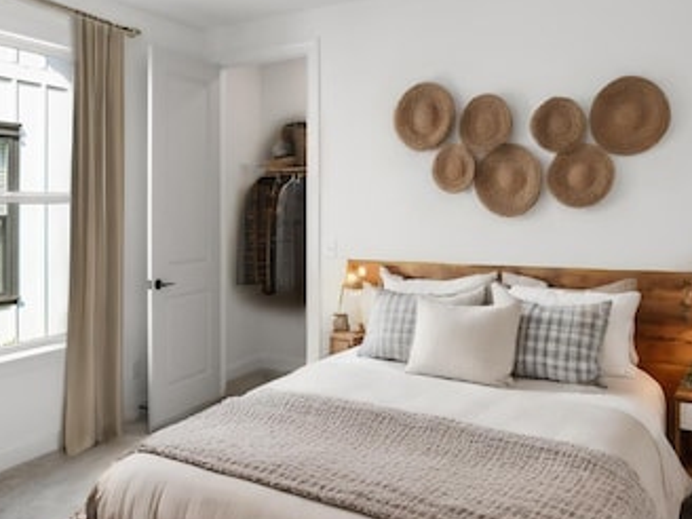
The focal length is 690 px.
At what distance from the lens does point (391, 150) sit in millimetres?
4184

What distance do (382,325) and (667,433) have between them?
132cm

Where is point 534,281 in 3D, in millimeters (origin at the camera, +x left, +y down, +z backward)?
(-938, 105, -3726)

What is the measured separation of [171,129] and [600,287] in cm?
259

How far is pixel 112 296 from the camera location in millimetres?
3897

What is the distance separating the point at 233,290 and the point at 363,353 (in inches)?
86.0

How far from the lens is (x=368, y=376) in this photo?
3.10 meters

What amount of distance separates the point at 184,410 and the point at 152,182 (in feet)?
4.90

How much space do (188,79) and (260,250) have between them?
59.1 inches

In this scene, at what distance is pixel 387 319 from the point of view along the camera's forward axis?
348cm

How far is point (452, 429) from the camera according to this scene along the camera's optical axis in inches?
93.8

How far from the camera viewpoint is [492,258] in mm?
3969

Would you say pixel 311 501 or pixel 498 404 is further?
pixel 498 404

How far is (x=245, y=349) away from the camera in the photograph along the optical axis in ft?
18.4

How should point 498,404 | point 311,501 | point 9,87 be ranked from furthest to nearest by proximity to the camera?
point 9,87, point 498,404, point 311,501

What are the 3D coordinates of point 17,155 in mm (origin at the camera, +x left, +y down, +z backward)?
(1783, -566, -3480)

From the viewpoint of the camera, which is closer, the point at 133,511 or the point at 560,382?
the point at 133,511

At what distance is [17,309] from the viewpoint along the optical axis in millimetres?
3562

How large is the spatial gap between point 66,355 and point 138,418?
87cm

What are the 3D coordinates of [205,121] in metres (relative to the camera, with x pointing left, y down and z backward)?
(0.97, -0.95, -4.57)

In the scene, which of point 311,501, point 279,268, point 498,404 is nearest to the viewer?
point 311,501

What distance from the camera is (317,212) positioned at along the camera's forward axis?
4.41 m
